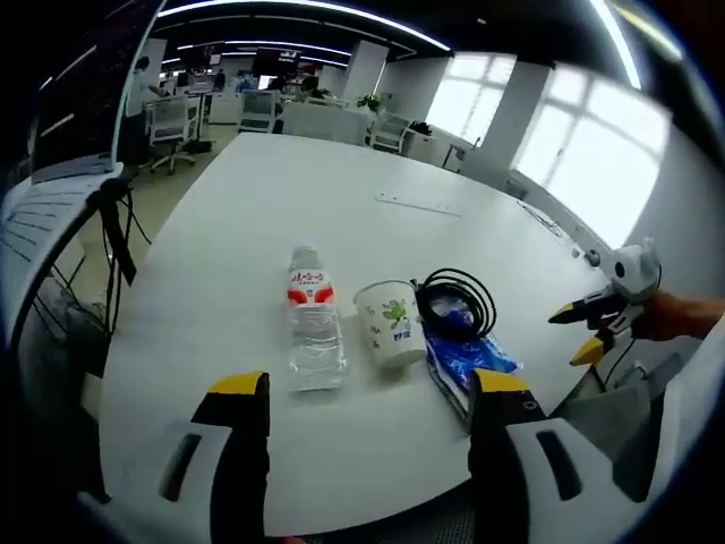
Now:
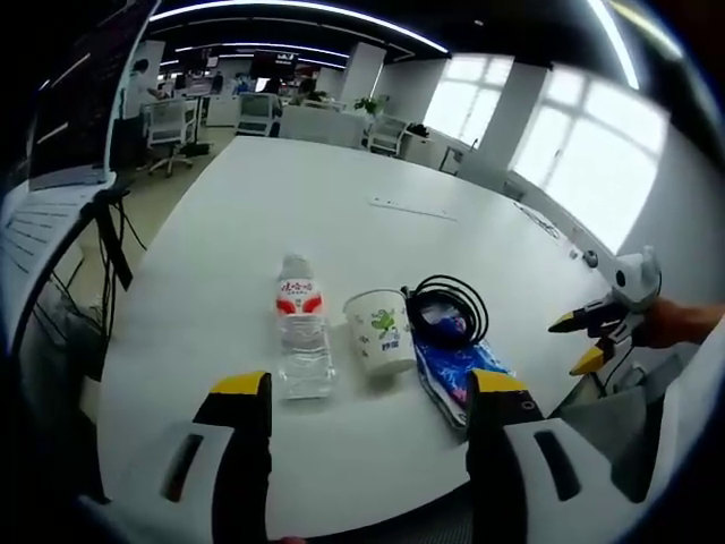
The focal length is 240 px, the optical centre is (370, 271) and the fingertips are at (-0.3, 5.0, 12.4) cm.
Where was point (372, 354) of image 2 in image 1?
[383, 344]
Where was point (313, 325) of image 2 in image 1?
[324, 316]
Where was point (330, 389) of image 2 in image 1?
[341, 380]
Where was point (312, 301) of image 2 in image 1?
[324, 291]
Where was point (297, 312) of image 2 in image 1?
[309, 302]
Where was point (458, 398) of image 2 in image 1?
[467, 390]
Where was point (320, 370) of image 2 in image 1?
[331, 360]
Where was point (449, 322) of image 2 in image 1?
[457, 315]
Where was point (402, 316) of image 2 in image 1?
[413, 307]
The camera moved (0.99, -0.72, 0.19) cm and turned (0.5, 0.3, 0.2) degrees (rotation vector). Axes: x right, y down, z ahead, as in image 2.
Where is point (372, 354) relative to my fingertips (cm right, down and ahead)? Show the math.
Match in image 1: (383, 344)
Lens distortion: too large to triangulate
Depth by eye ~ 21.7 cm
Right of the camera ~ 0.2 cm
Down from the camera ~ 7.9 cm
From the fingertips = (right, down, depth) - fingertips = (0.2, 7.9, 21.7) - (-0.3, 5.0, 12.4) = (0.5, 2.9, 9.3) cm
Would closing now pinch that exact spot? no
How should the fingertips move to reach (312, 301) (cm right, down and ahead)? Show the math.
Match in image 1: (324, 291)
Lens distortion: small
Corrected for the turn = (324, 291) rotated by (-0.5, -0.3, -0.2) degrees = (323, 293)
Disparity in x = 323 - 312 = 11 px
Pixels from centre = 323 - 370 = -47 px
Depth = (focal length * move right - pixels from centre * move ahead) / disparity = (240 * 0.99 - (-47) * 0.19) / 11 = (237.6 - (-8.93)) / 11 = 246.53 / 11 = 22.4 cm
Right of the camera = (x - centre x) * depth / focal length = (312 - 370) * 22.4 / 240 = -5.4 cm
Down from the camera = (y - centre y) * depth / focal length = (301 - 271) * 22.4 / 240 = 2.8 cm
From the fingertips = (right, down, depth) - fingertips = (-5.4, 2.8, 22.4) - (-0.3, 5.0, 12.4) = (-5.1, -2.2, 10.0) cm
Would closing now pinch that exact spot? no
